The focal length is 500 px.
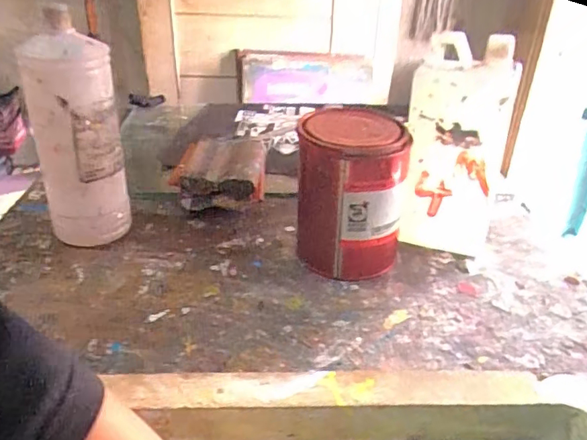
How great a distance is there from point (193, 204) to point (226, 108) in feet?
1.36

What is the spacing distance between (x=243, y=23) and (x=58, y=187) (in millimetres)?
1308

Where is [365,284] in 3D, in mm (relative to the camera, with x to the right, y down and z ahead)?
(71, 64, 500)

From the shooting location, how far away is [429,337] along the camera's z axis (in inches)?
17.35

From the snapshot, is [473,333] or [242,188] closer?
[473,333]

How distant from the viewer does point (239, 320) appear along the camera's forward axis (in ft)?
1.50

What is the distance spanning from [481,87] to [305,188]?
0.624ft

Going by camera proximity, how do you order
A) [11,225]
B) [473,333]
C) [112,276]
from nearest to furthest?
[473,333] → [112,276] → [11,225]

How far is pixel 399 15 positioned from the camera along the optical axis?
1.74 meters

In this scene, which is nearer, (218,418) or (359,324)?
(218,418)

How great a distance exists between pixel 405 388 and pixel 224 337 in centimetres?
16.7

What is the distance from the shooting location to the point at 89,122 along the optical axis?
1.583 feet

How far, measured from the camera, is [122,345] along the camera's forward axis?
1.395ft

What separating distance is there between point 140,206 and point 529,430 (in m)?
0.47

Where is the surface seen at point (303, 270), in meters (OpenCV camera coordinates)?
(0.011, 0.052, 0.516)

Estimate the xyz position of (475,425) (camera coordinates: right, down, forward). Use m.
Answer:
(0.123, 0.140, 0.342)

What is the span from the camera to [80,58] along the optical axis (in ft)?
1.51

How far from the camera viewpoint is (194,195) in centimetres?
59.5

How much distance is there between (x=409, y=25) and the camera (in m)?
1.69

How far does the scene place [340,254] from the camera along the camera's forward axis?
1.618 ft

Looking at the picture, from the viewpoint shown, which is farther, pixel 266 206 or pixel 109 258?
pixel 266 206

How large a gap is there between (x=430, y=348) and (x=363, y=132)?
0.20m

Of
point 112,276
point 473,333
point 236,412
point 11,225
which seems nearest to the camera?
point 236,412
